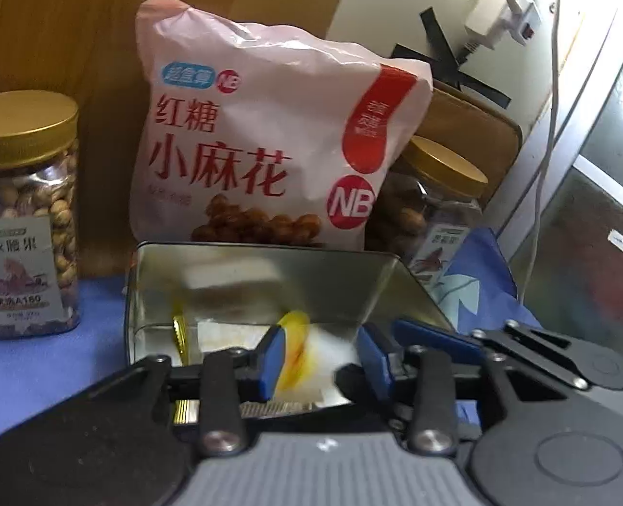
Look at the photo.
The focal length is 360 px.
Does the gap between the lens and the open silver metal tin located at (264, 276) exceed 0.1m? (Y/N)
Y
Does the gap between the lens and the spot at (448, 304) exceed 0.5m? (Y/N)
N
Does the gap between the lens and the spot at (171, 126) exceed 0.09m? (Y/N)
Y
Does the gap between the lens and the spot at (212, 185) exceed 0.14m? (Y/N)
Y
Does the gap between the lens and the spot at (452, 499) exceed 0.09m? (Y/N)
N
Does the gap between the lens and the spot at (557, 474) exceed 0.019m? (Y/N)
Y
